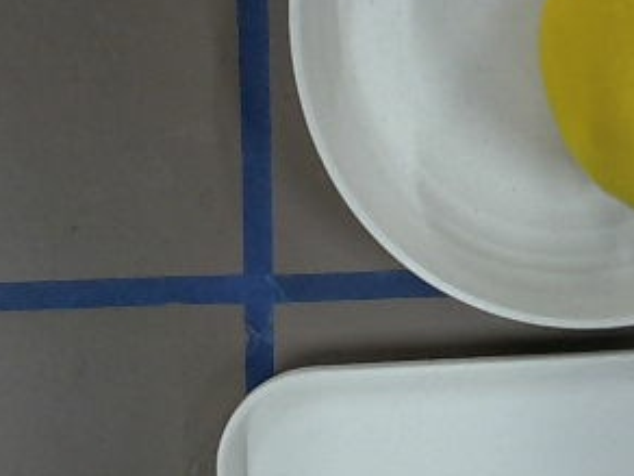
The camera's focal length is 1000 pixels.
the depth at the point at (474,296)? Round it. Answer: Looking through the camera, the point at (474,296) is about 0.32 m away.
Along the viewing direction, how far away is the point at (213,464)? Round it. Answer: Looking through the camera, the point at (213,464) is about 0.35 m away.
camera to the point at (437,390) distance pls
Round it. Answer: The distance between the lens and the point at (437,390) is 0.35 m.
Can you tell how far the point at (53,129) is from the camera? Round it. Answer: From where the picture was taken, the point at (53,129) is about 0.32 m away.
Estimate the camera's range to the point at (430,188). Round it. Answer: In this image, the depth of the point at (430,188) is roughly 0.33 m.
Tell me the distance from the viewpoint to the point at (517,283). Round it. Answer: Seen from the camera, the point at (517,283) lies at a depth of 0.33 m.
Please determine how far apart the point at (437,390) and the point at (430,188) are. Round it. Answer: distance from the point at (437,390) to the point at (430,188) is roughly 0.07 m
